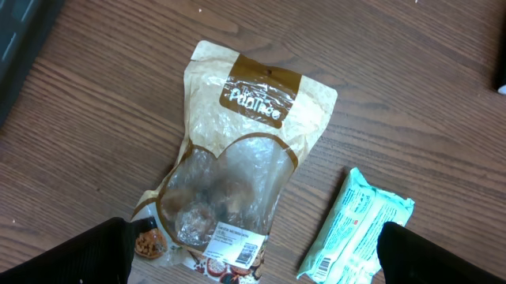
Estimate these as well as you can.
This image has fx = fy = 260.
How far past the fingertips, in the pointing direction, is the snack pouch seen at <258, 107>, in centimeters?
Roughly 17.1 cm ahead of the tips.
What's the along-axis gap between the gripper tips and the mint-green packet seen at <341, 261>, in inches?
Still 4.4 in.
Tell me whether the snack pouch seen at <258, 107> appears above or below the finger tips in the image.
The snack pouch seen at <258, 107> appears above the finger tips in the image.
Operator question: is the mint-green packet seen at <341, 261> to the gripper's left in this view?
no
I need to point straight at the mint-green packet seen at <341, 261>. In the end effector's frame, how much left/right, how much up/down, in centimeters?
The gripper should go 9.1 cm to the right and 15.3 cm down.
